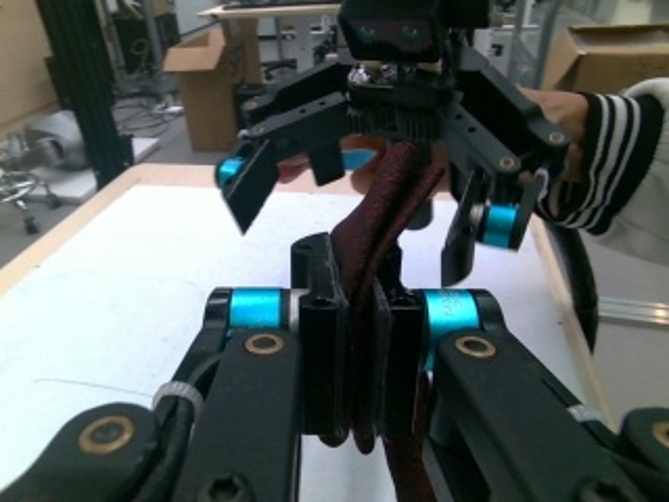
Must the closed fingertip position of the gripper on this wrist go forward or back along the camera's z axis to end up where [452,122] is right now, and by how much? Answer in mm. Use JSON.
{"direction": "forward", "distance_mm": 78}

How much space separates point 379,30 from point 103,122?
1.39 meters

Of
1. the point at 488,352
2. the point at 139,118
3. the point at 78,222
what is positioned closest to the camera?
the point at 488,352

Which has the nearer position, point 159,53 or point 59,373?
point 59,373

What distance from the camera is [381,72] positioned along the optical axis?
0.21 m

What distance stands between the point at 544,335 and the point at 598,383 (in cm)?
5.2

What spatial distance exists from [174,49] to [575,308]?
7.331 feet

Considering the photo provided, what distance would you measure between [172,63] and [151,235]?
1923 mm

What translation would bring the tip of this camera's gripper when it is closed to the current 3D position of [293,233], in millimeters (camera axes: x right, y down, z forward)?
(-47, -26, 391)

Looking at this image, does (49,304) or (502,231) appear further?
(49,304)

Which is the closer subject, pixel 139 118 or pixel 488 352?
pixel 488 352

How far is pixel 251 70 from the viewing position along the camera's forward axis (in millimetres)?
2446

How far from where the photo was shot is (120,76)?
11.050 feet

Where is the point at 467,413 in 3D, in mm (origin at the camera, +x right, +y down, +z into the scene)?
(18, 22, 63)

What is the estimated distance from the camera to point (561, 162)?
17.9 cm

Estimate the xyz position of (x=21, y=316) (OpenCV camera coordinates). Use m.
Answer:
(-0.287, 0.061, 0.390)

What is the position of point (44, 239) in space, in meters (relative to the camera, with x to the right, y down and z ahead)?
(-0.364, -0.015, 0.538)

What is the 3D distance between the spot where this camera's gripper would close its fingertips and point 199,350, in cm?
4.6

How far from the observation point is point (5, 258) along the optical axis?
1602 mm

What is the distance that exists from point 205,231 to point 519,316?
13.12 inches

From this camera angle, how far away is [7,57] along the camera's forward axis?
8.592ft

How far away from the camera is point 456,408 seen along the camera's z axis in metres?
0.07

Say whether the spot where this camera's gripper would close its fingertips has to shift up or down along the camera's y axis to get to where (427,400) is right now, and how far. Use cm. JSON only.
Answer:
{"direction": "down", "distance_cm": 2.0}

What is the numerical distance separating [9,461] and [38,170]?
227.9 cm

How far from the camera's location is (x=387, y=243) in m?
0.09

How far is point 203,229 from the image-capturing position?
0.51m

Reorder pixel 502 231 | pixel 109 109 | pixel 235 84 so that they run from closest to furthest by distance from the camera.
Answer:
pixel 502 231 < pixel 109 109 < pixel 235 84
